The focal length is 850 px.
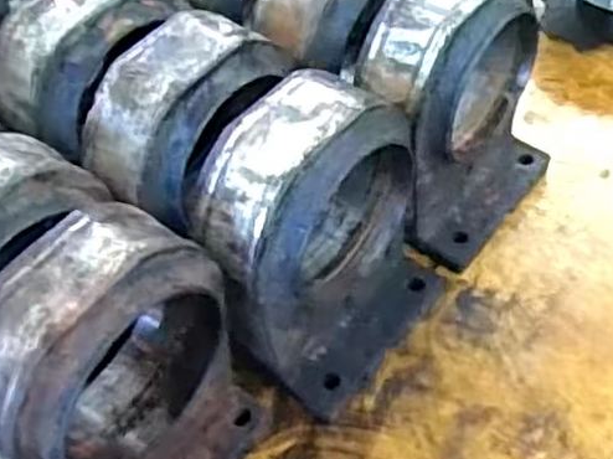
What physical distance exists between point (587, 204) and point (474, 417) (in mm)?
326

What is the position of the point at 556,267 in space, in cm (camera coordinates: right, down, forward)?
(29.2, 4.4, 98.8)

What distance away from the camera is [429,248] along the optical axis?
3.305 feet

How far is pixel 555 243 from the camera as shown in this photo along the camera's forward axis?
1007 millimetres

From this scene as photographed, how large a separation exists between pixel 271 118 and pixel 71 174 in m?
0.18

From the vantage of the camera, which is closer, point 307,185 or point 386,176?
point 307,185

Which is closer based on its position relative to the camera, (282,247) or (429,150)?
(282,247)

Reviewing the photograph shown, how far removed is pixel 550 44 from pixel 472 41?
0.51m

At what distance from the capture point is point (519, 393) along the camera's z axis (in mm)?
898

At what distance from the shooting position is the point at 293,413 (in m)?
0.91

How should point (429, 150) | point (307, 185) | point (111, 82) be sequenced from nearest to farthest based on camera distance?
point (307, 185) → point (111, 82) → point (429, 150)

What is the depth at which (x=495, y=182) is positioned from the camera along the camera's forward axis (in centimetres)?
104.0

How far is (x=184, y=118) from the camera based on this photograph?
77.1cm

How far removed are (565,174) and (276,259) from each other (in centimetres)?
49.3

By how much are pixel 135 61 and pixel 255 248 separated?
21.5 centimetres

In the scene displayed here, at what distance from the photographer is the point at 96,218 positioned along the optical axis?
0.69 meters

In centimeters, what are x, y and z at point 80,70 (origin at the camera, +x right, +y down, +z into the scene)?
(-22.1, -15.6, 83.7)

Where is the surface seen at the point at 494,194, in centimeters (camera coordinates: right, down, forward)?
(23.0, -4.3, 103.4)

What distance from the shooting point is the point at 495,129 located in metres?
0.99

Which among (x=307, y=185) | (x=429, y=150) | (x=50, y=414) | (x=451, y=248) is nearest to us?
(x=50, y=414)

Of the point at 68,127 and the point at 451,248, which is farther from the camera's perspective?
the point at 451,248

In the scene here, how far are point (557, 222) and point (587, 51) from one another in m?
0.35

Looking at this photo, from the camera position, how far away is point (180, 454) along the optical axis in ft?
2.79
